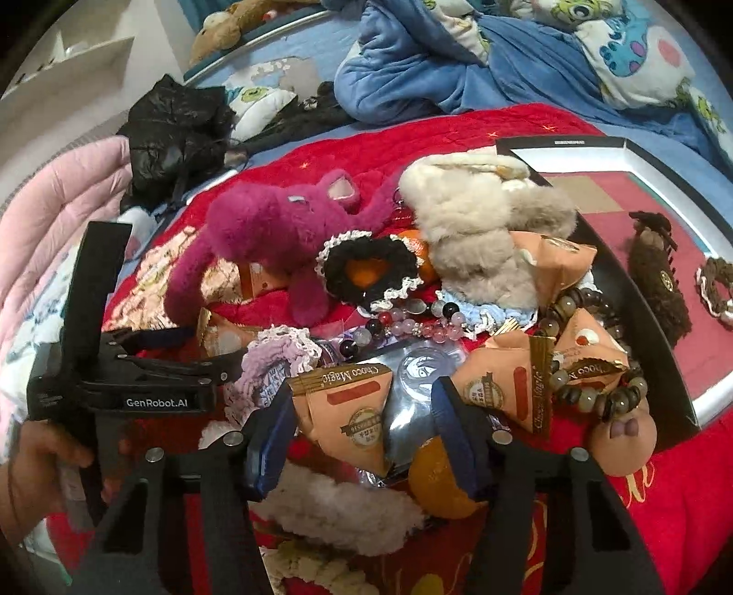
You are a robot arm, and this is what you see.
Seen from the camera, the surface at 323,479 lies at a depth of 4.0 in.
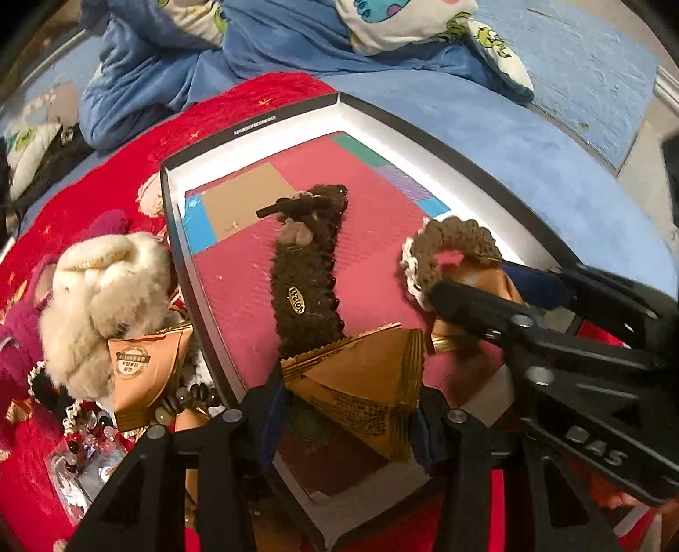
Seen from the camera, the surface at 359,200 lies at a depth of 7.8 in.
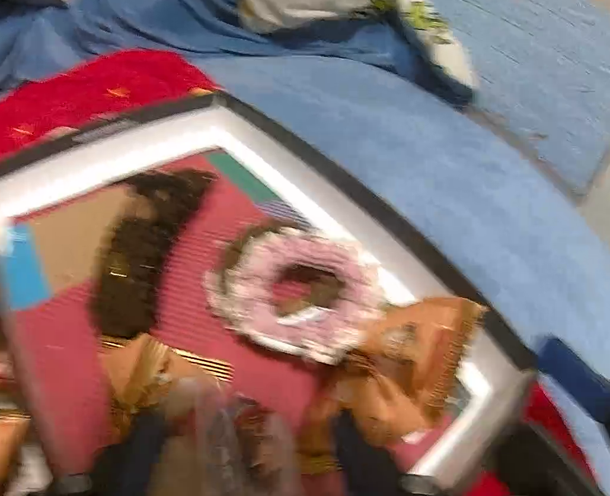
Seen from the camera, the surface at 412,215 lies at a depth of 12.0 in.
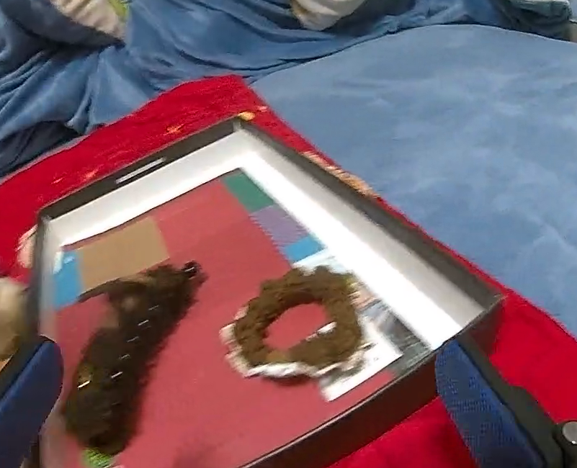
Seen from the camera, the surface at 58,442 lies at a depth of 7.3 in.
